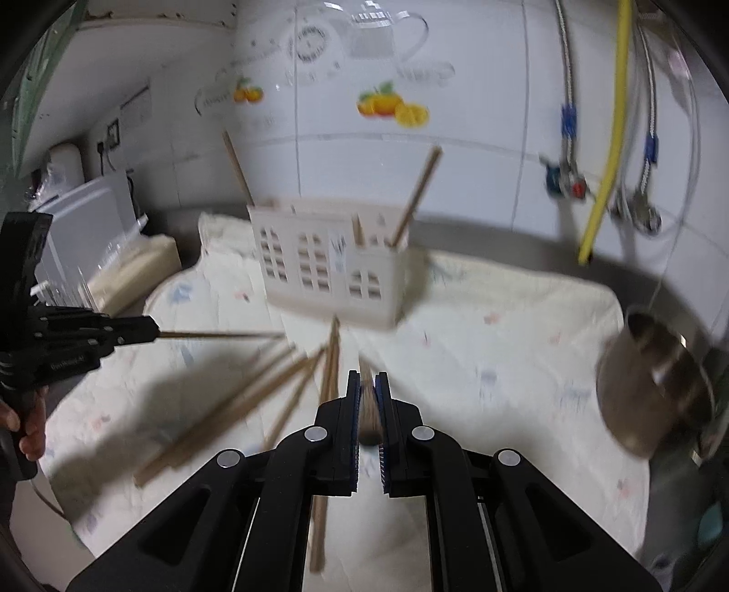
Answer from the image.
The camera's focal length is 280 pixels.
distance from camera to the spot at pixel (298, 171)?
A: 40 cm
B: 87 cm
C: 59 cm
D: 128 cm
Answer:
A
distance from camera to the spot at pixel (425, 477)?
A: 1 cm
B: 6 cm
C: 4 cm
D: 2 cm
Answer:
B
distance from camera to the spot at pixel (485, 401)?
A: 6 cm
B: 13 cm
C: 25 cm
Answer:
C
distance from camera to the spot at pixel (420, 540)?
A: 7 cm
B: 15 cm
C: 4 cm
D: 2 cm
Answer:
B
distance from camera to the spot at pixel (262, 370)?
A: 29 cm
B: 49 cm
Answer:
A
